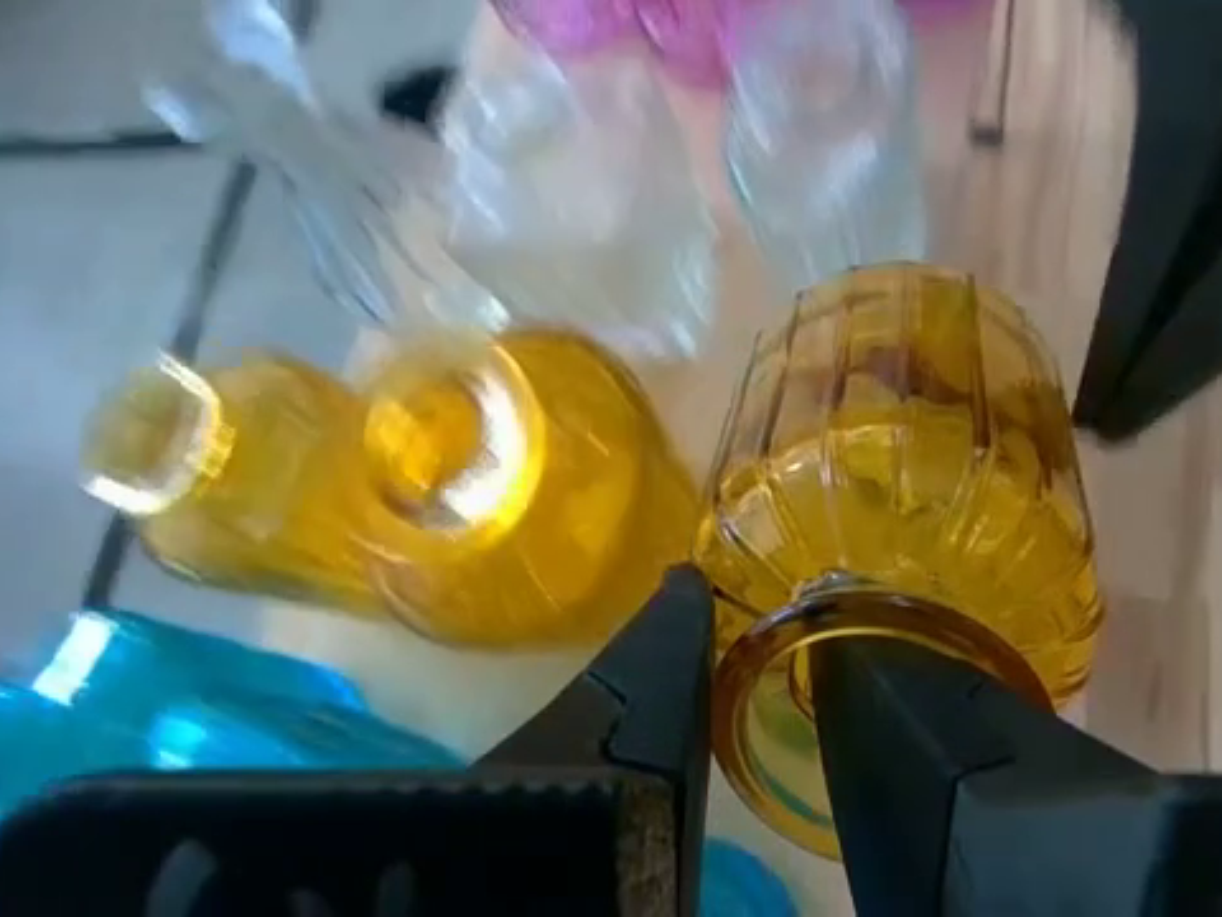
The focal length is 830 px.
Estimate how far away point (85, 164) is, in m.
2.03
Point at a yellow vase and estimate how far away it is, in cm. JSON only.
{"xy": [897, 526], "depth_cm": 9.9}
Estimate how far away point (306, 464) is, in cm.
19.4
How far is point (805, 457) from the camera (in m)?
0.10
